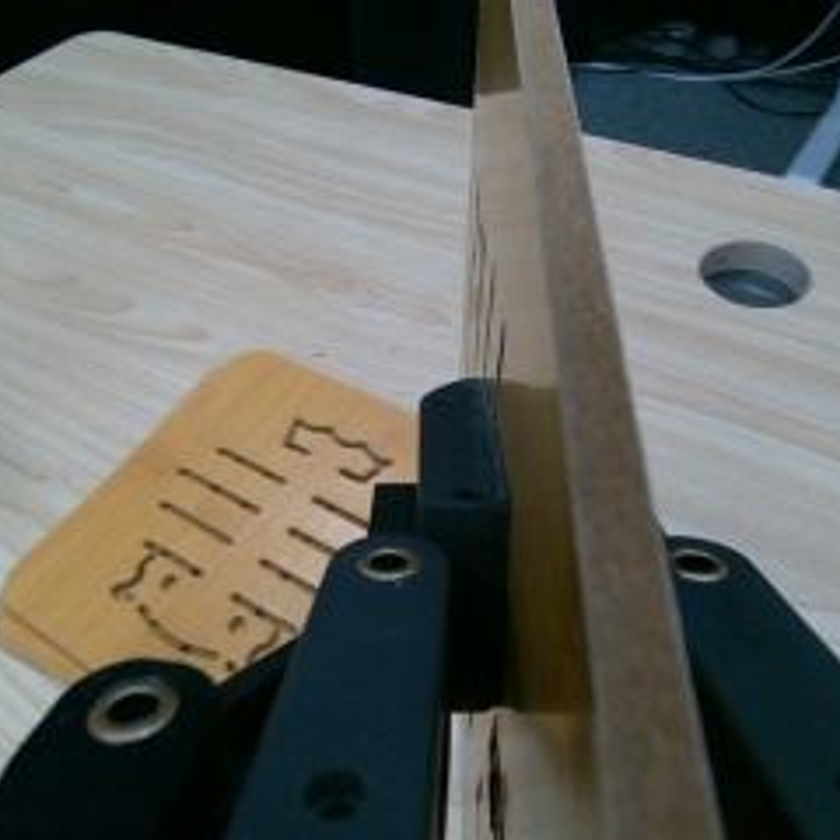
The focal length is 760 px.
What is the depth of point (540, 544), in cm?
7.2
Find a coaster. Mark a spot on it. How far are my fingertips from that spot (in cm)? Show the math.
Where the fingertips would meet: pixel (496, 464), depth ≈ 11.2 cm
Coaster: pixel (176, 568), depth ≈ 26.1 cm
Ahead = object depth - fingertip depth = 26.1 - 11.2 = 14.9 cm
Right of the fingertips ≈ -9.8 cm
Down from the fingertips ≈ 4.5 cm
Distance = sqrt(ahead^2 + right^2 + down^2) = sqrt(14.9^2 + (-9.8)^2 + 4.5^2) = 18.4 cm
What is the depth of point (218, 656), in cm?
23.9
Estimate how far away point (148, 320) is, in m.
0.36
